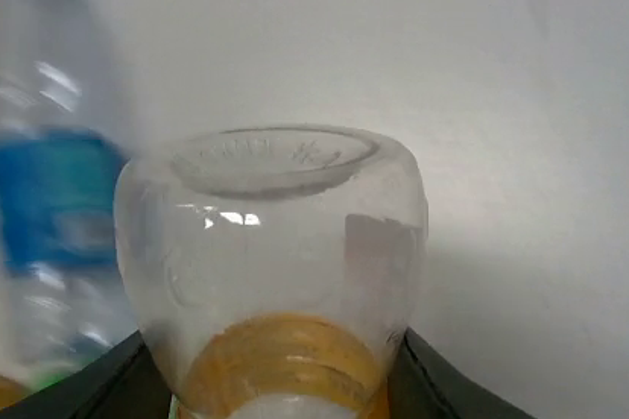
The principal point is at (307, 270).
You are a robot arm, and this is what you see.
- What move, in cm along the camera axes (x right, y down, z forward), would bring the gripper's fingertips exactly to the blue label?
= -11.0, -5.6, 12.2
